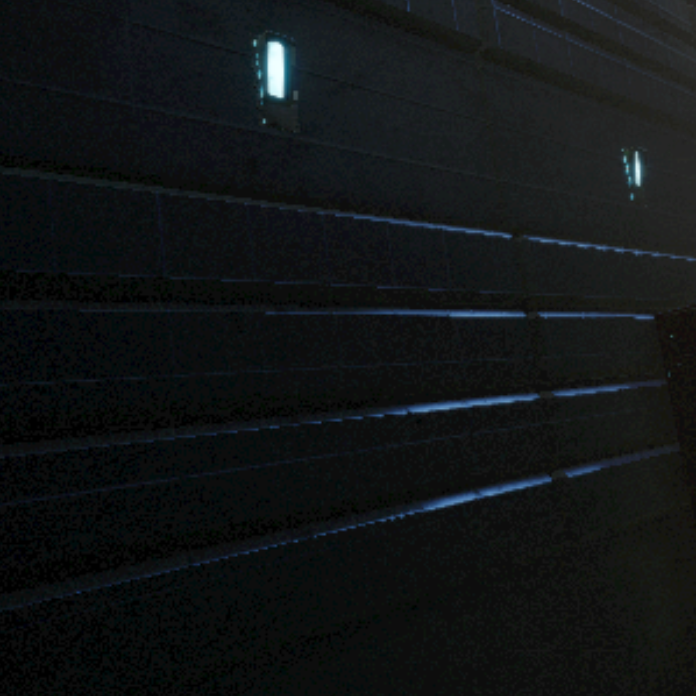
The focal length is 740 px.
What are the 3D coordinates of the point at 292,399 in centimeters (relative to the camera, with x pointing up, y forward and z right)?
(-42, 645, -42)

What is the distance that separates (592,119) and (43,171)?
24.7 feet

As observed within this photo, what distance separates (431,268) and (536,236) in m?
2.48

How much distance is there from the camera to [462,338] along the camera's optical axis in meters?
7.67

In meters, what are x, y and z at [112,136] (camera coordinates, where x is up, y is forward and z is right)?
(1.67, 6.19, -1.78)

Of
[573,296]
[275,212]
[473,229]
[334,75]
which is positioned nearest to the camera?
[275,212]

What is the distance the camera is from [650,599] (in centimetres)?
901

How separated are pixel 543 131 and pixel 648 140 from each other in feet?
9.14

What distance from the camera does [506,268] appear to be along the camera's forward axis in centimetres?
829

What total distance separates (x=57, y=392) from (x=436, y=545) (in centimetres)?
352

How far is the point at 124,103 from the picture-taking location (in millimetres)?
6299

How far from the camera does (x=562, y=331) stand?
8669 mm

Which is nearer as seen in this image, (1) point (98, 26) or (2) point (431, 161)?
(1) point (98, 26)

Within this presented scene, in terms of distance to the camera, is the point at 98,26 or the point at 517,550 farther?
the point at 517,550

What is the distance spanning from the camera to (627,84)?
1077 centimetres

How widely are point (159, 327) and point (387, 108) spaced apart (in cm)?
369

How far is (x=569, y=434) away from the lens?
27.5ft

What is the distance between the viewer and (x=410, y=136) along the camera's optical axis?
26.6ft

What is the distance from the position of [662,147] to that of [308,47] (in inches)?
268

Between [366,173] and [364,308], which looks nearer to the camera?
[364,308]

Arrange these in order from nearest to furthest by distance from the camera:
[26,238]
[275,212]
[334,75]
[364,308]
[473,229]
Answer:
[26,238], [275,212], [364,308], [334,75], [473,229]

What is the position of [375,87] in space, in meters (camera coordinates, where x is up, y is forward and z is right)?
(2.79, 7.95, 0.34)

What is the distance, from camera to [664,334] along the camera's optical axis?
9.85 m
